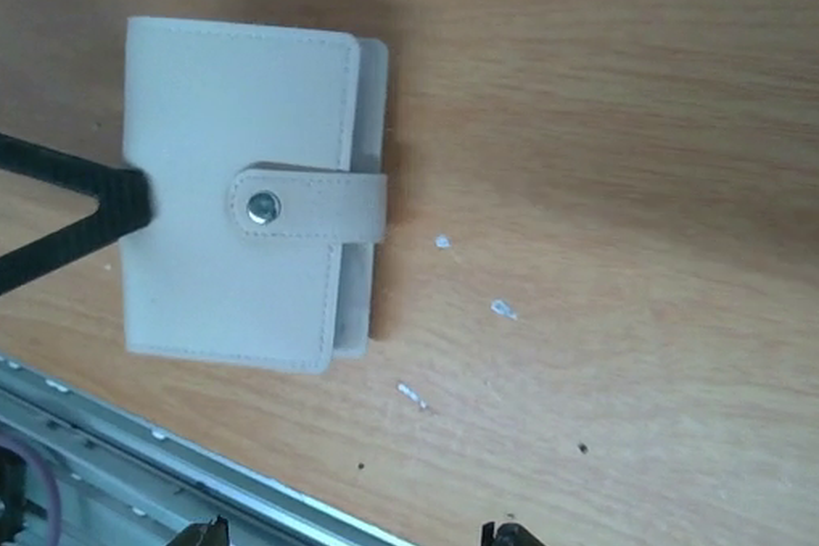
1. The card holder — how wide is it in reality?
Maybe 74 mm.
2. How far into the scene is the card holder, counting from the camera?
It's about 189 mm away.
